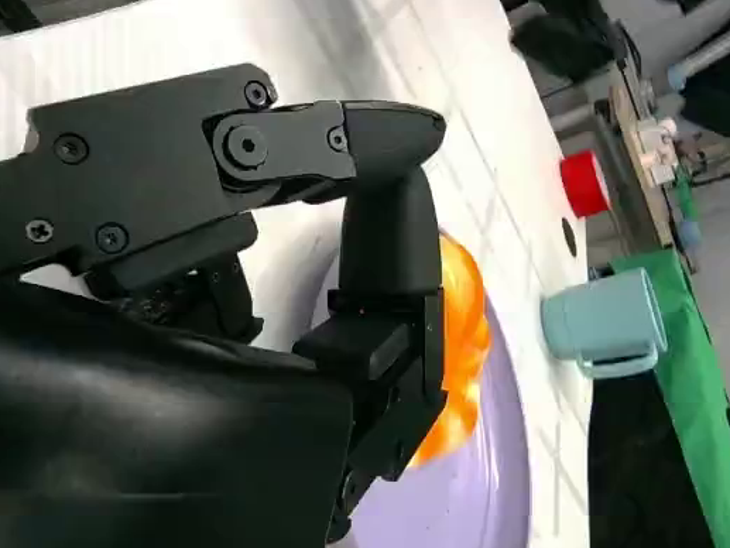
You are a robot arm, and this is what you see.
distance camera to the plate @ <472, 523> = 31.5 cm
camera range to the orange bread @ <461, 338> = 27.8 cm
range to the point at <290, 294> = 24.0 cm
